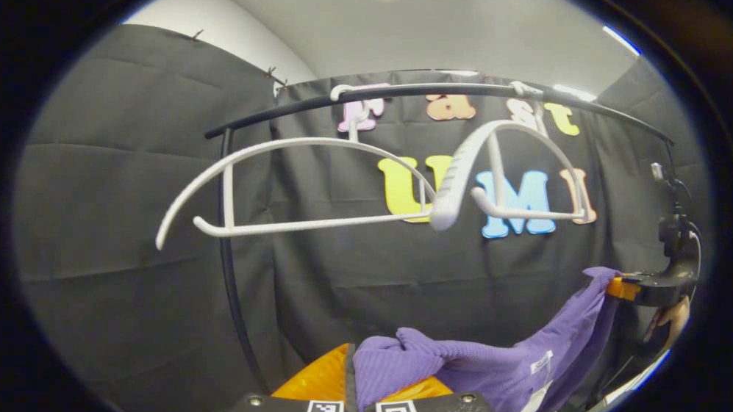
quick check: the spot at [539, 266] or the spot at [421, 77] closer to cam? That's the spot at [539, 266].
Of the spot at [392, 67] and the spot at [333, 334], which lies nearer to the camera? Pretty sure it's the spot at [333, 334].
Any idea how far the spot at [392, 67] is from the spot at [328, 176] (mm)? I'd say 2510 millimetres.
